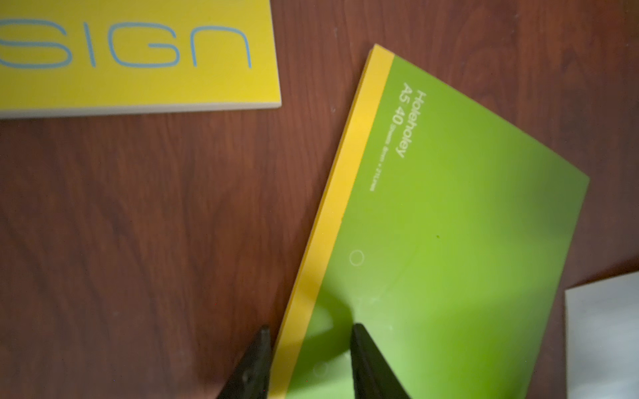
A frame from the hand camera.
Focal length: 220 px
**On which side, left or right, of the fingers is the green notebook at pixel (450, 225)?**
Right

**What's the straight-line gap from fingertip to the yellow notebook at pixel (138, 52)?**
11.9 cm

**Is the green notebook at pixel (450, 225) still farther away than 6.3 cm along the line the tool tip is pointing? Answer yes or no.**
No

